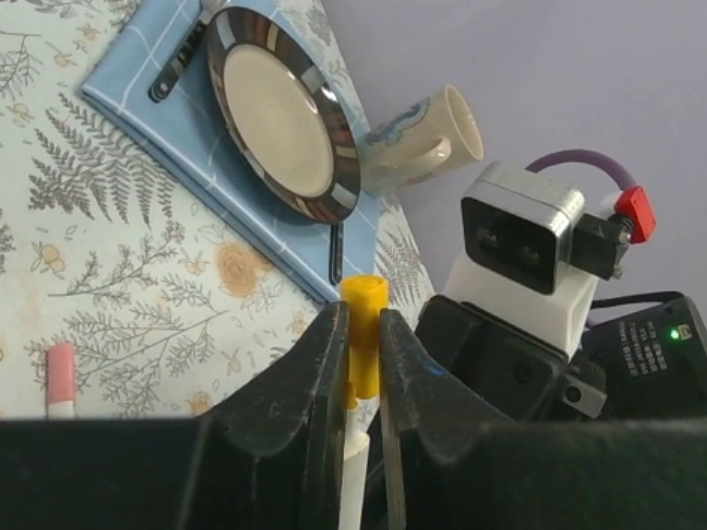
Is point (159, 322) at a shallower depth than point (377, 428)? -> no
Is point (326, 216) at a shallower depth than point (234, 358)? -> no
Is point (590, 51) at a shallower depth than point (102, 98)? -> no
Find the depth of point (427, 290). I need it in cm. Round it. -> 77 centimetres
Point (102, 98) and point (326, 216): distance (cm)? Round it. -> 23 centimetres
